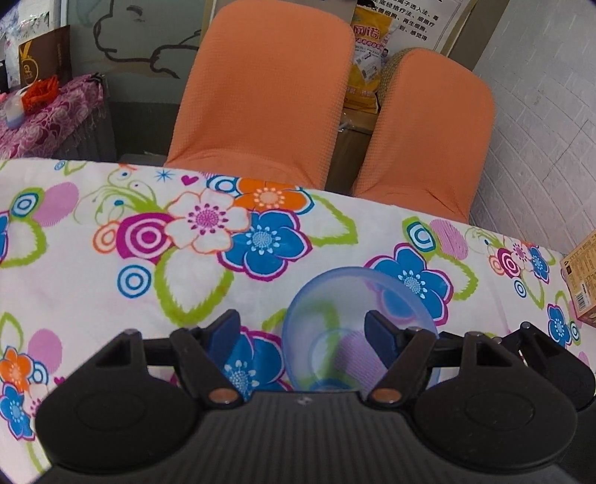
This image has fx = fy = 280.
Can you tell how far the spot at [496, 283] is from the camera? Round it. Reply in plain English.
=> The spot at [496, 283] appears at a camera distance of 28 centimeters.
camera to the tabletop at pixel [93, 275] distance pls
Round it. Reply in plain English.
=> In this image, the depth of the tabletop at pixel [93, 275] is roughly 16 centimeters.
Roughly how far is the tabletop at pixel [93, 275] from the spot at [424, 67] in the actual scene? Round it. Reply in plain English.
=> The tabletop at pixel [93, 275] and the spot at [424, 67] sit about 76 centimeters from each other.
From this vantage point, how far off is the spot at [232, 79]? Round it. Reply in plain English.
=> The distance between the lens and the spot at [232, 79] is 52 centimeters.
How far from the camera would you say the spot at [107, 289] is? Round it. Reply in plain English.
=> From the viewpoint of this photo, the spot at [107, 289] is 16 centimeters away.
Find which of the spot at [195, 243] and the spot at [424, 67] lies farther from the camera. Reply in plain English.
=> Of the spot at [195, 243] and the spot at [424, 67], the more distant from the viewpoint is the spot at [424, 67].
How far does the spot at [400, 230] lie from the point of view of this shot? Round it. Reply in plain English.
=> The camera sees the spot at [400, 230] at a depth of 28 centimeters.
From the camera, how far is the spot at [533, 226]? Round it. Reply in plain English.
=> The camera sees the spot at [533, 226] at a depth of 62 centimeters.
